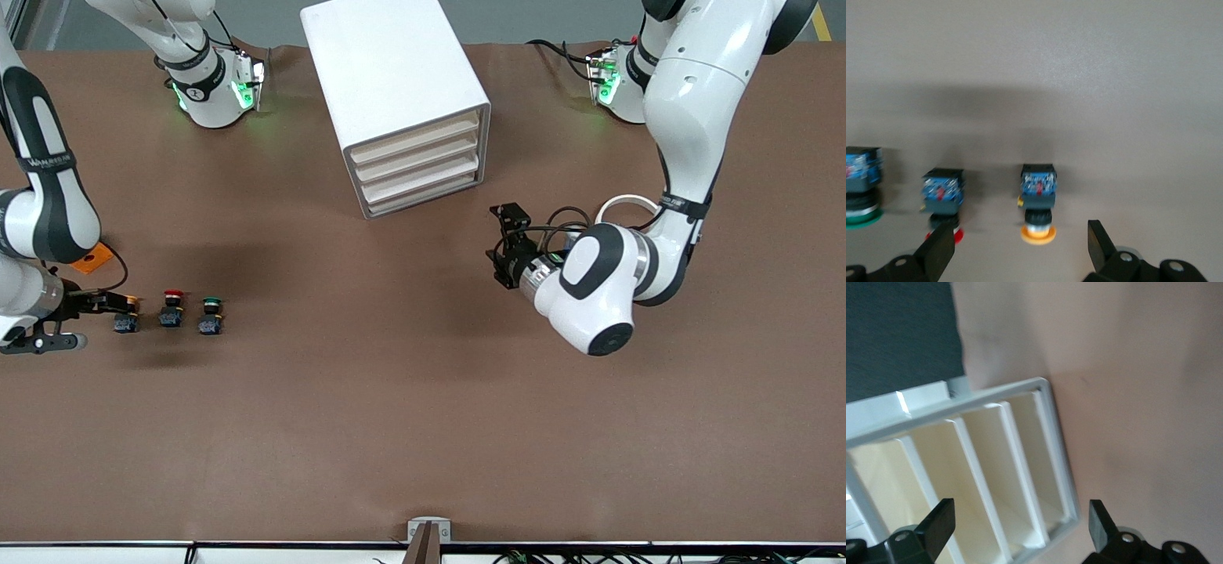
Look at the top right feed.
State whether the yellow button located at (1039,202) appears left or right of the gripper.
From what I can see, right.
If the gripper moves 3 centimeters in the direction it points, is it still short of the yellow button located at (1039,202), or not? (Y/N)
Y
